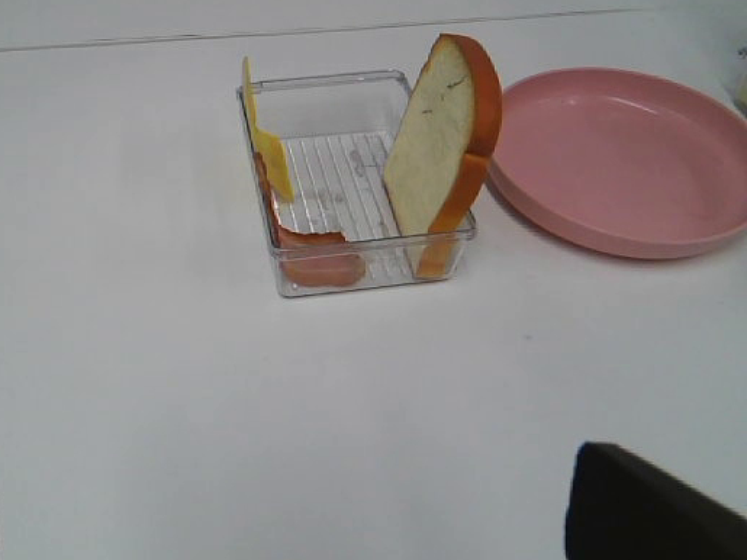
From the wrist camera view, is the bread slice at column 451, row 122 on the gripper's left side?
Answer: nope
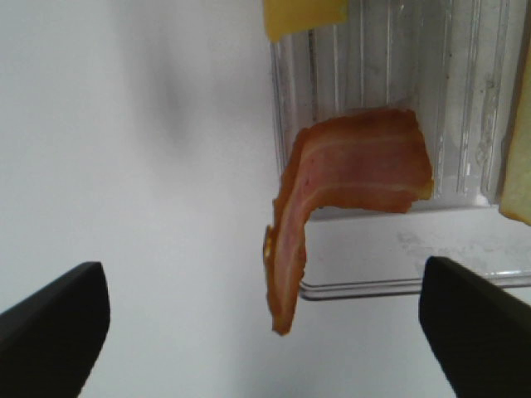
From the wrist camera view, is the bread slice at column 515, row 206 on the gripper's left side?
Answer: nope
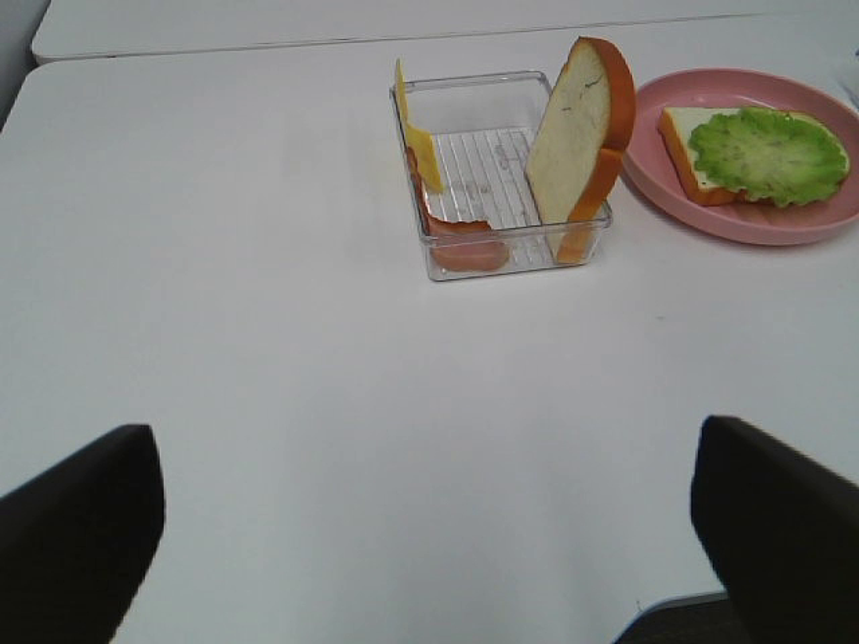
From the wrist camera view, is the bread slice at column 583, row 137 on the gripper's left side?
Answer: nope
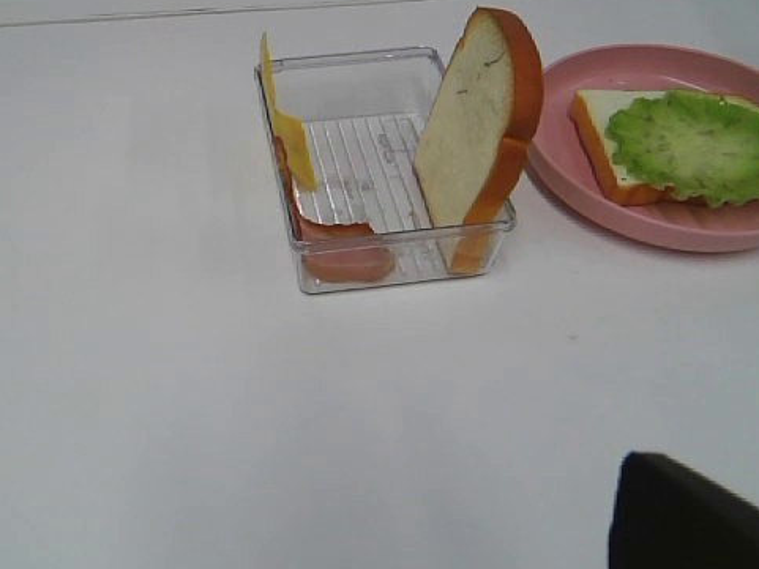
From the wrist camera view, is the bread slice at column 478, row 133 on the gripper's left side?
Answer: nope
